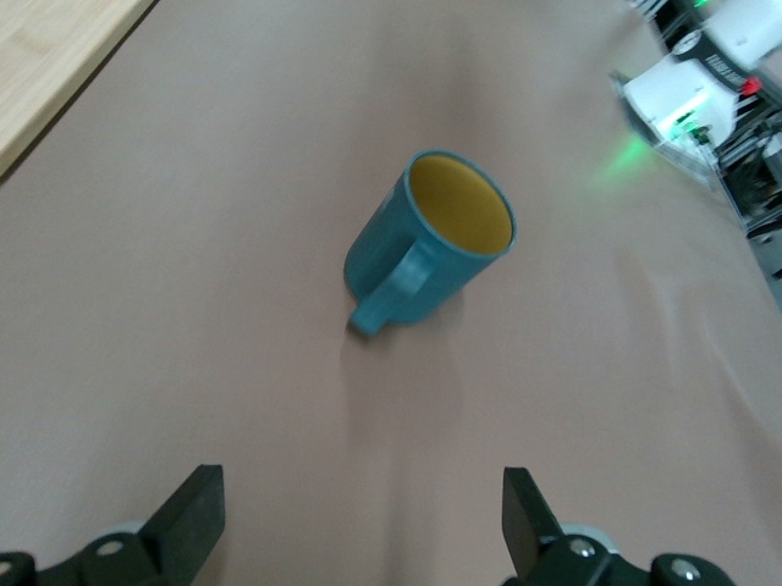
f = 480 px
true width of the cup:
6.8 cm
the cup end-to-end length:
11.5 cm
